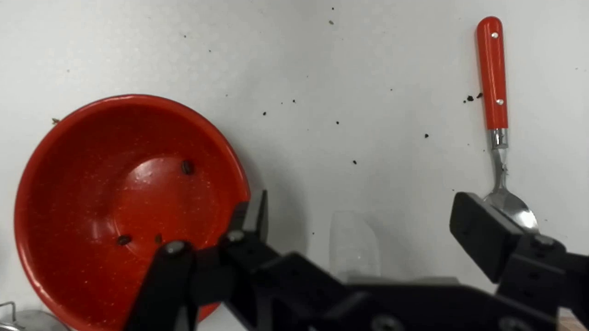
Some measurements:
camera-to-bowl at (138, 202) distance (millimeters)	285
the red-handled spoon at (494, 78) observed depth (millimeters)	252
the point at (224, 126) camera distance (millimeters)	281
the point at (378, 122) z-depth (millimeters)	271
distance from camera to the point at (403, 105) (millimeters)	270
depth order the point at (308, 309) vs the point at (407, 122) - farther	point at (407, 122)
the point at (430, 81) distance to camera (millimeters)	268
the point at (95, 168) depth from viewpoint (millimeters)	271
